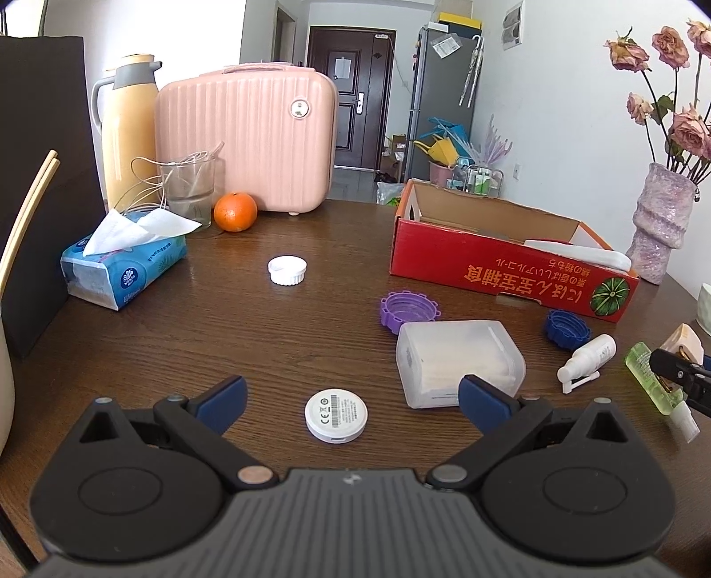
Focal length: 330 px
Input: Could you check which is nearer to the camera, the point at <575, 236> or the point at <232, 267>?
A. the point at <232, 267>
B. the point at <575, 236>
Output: A
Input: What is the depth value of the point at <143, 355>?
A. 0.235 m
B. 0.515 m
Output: A
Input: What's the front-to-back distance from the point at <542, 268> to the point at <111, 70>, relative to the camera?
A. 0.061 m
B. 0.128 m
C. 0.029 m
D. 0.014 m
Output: A
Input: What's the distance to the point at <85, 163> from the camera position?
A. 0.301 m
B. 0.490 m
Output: A
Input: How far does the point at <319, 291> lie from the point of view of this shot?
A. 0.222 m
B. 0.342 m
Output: B
